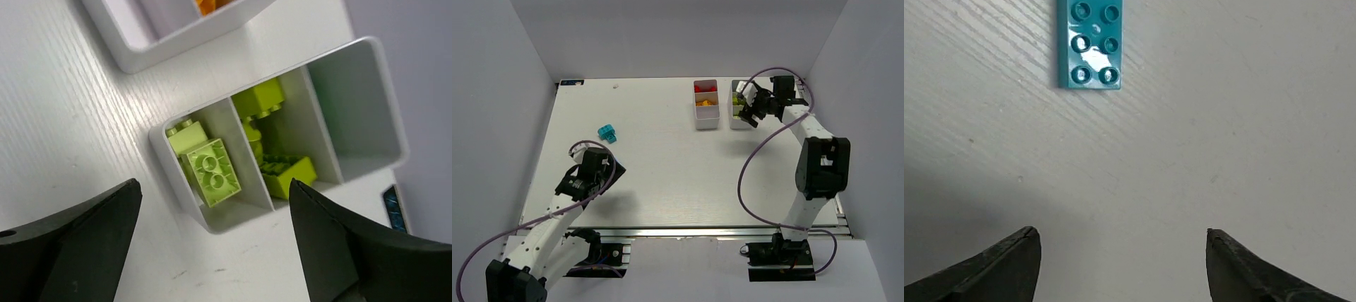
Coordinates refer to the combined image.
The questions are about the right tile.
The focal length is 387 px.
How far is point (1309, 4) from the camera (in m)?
0.289
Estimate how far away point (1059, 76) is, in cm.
22.2
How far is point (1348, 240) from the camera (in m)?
0.391
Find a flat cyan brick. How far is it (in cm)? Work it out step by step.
Location: (1091, 25)
Edge pixels: (1057, 24), (1122, 25)
Apparent span = √((1122 - 1057)² + (25 - 24)²) = 65 px
Real span ≈ 3.5 cm
Distance = focal length · real span / apparent span = 387 · 3.5 / 65 = 20.8 cm
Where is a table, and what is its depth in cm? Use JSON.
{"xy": [1300, 131], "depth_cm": 32.0}
